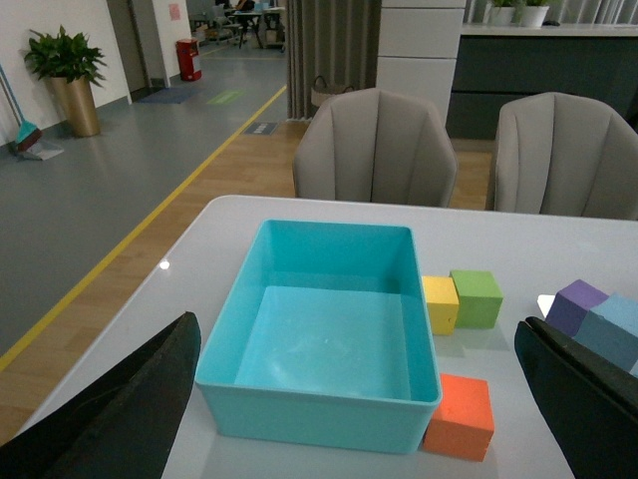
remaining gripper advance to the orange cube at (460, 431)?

It's 17.0 centimeters.

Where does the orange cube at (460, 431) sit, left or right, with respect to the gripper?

The answer is right.

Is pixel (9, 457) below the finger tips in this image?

Yes.

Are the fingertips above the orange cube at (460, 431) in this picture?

Yes.

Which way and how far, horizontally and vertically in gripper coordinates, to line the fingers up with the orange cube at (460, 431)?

You'd move 13.2 centimeters right and 28.7 centimeters down.

